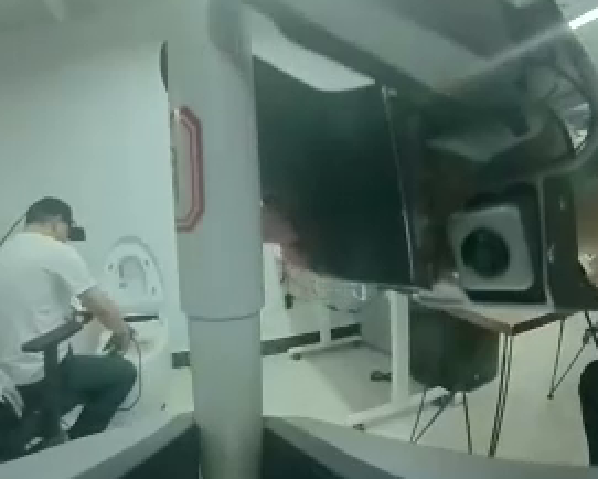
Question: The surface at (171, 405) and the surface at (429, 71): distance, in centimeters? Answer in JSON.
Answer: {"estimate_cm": 203}

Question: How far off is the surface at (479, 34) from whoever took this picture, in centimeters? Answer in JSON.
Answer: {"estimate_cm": 9}

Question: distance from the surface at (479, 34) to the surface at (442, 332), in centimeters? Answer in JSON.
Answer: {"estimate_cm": 180}

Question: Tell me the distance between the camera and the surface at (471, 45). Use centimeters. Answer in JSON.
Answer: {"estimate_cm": 9}

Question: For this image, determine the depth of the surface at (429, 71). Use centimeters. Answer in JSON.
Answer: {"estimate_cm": 9}

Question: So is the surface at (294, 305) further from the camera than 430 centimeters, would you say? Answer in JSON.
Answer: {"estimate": false}

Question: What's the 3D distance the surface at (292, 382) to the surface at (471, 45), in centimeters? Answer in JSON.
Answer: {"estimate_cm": 211}

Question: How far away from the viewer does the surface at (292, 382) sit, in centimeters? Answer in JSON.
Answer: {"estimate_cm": 198}

